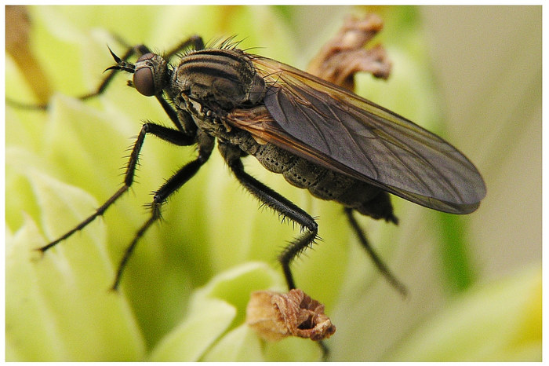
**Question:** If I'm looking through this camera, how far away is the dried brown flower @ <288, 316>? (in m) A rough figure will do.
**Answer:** 0.03 m.

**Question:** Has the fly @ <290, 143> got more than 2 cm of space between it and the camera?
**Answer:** Yes.

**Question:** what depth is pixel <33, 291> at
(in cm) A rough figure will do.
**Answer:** 3 cm.

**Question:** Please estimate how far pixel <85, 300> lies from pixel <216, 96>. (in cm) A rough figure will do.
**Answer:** 1 cm.

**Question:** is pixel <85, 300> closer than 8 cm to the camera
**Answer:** Yes.

